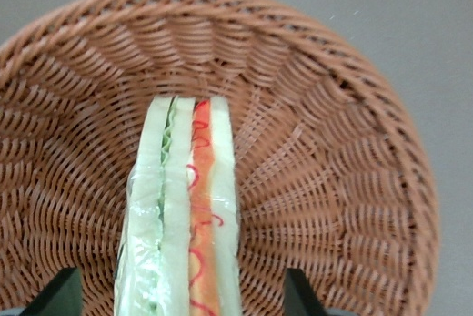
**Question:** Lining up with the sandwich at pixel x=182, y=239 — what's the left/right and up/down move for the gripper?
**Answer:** 0.0 inches left, 0.8 inches up.

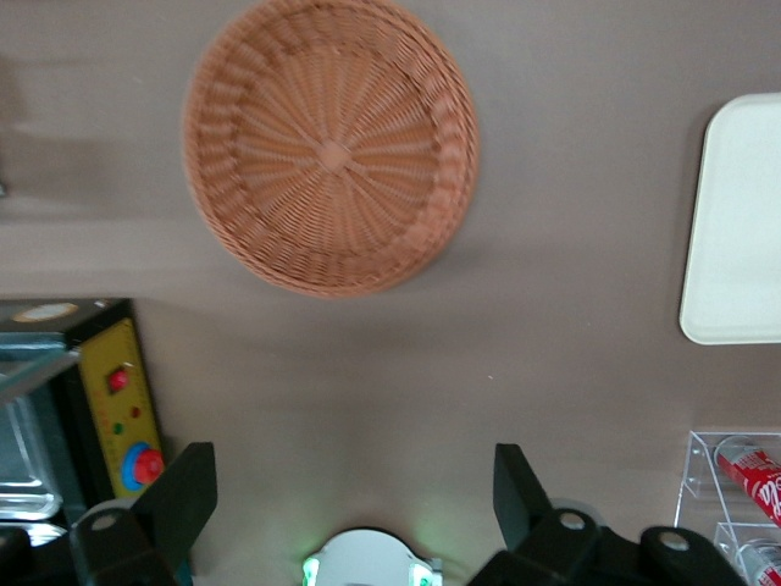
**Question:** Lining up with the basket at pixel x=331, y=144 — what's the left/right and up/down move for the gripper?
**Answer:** 2.1 inches left, 6.2 inches up.

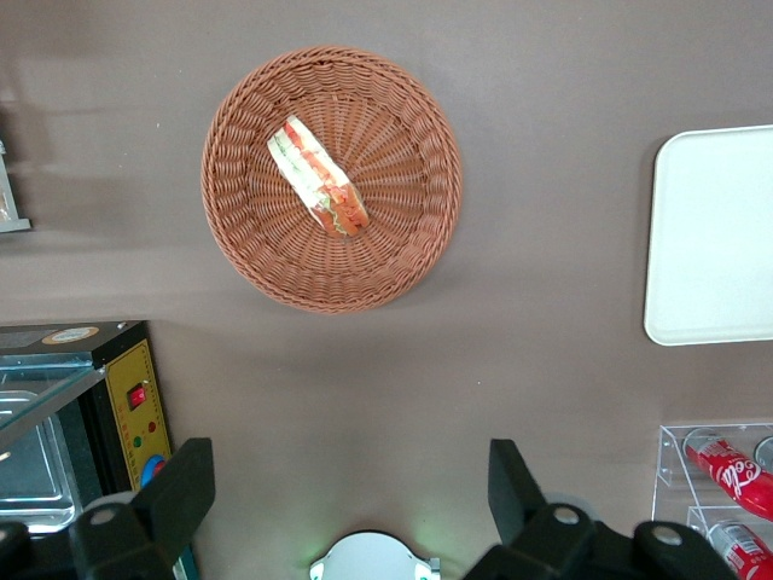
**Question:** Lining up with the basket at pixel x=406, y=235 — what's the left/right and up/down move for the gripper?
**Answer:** 1.4 inches right, 2.3 inches up.

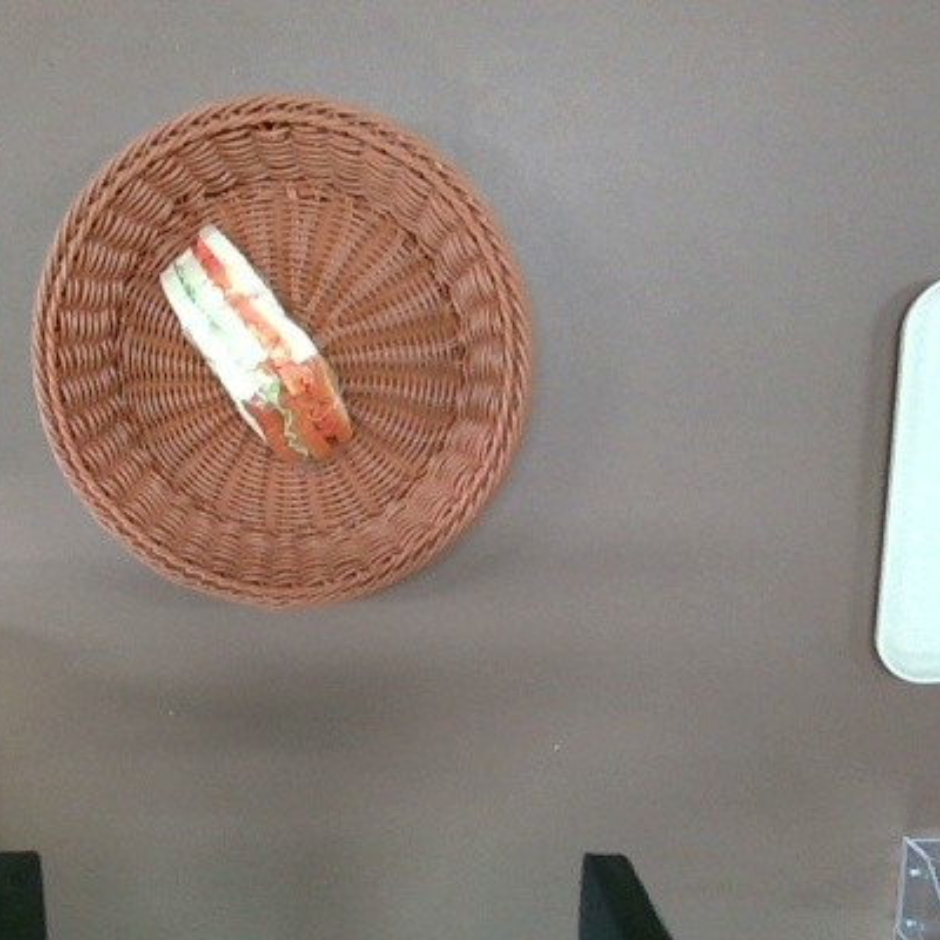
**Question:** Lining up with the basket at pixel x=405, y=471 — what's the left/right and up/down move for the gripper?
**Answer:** 1.0 inches right, 1.9 inches up.

